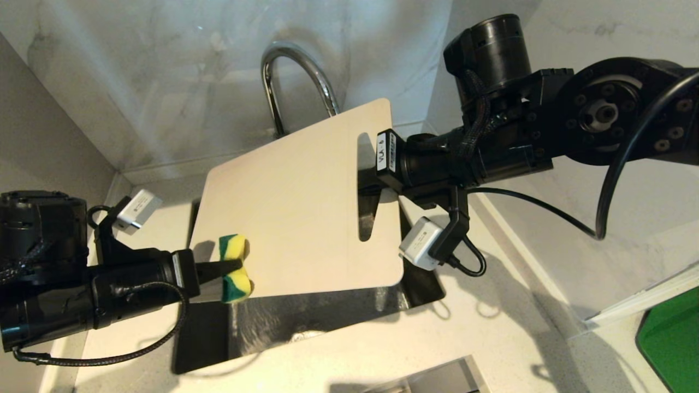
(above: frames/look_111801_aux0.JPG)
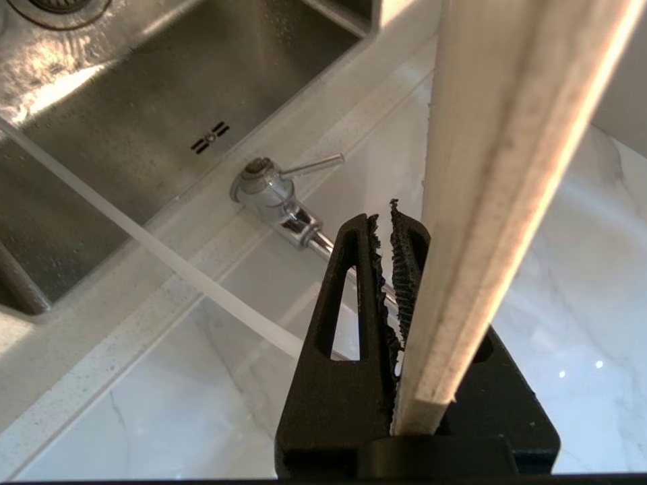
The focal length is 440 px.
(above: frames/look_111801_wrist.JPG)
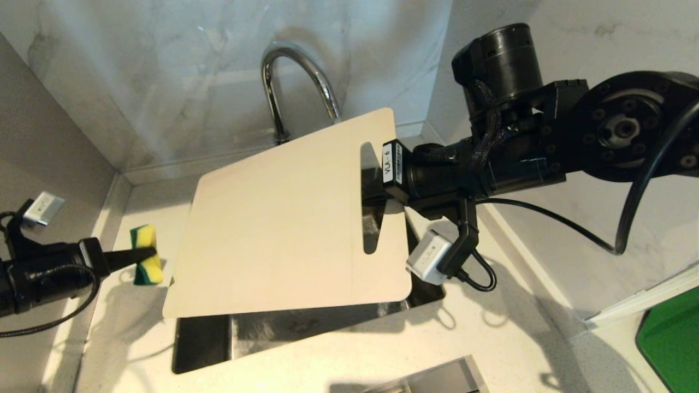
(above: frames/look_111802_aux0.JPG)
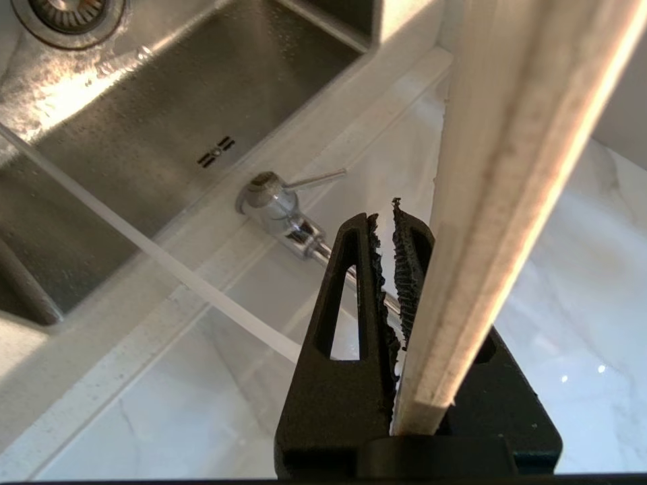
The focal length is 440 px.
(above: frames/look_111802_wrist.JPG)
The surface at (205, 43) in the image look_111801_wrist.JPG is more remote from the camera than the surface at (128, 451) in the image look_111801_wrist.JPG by 8.6 centimetres.
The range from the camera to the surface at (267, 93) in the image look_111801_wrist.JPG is 55.3 centimetres.
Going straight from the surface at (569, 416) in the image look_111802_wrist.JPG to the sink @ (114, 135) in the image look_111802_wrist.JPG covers 65.7 centimetres.
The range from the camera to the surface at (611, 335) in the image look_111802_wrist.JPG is 54.9 centimetres.
